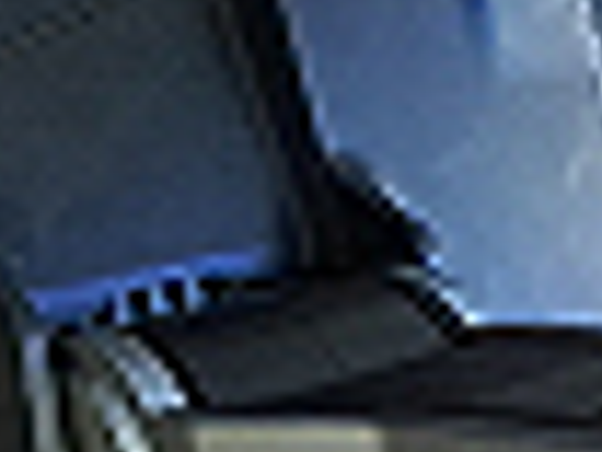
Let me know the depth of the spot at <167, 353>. Its depth is about 38.6 centimetres.
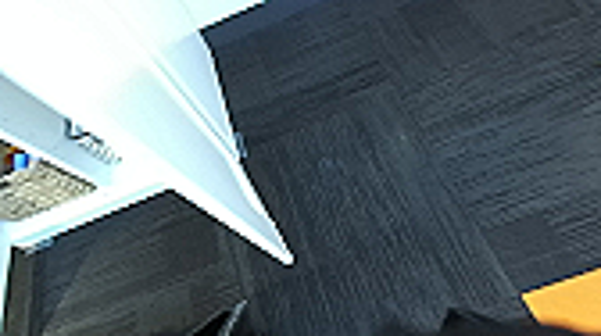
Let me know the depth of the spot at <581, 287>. Its depth is about 68.4 centimetres.
